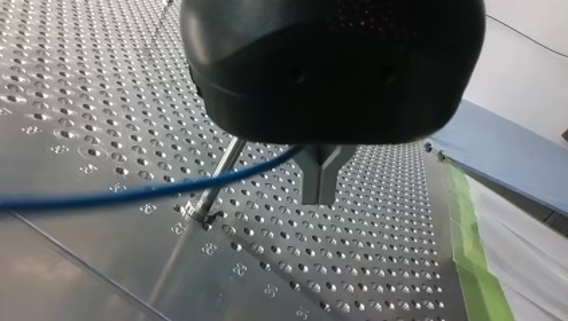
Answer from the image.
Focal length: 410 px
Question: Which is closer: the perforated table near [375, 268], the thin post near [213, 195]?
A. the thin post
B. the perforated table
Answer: A

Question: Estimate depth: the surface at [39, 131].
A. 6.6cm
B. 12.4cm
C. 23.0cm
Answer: C

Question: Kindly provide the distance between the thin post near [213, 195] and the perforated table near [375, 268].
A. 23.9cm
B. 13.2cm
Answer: B

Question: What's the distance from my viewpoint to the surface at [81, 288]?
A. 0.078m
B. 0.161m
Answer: B

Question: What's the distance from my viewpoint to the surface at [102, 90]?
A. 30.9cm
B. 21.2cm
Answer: A

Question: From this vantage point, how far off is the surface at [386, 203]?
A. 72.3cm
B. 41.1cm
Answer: B

